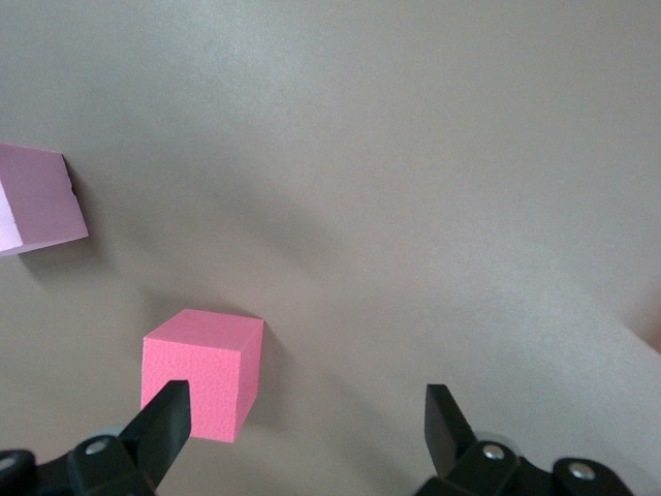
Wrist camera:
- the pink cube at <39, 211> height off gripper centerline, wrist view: up 80mm
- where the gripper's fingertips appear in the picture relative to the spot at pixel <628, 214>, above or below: below
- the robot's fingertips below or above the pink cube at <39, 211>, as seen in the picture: below
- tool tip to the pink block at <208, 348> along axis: 70mm
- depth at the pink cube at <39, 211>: 249mm
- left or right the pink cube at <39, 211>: left
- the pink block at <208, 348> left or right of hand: left
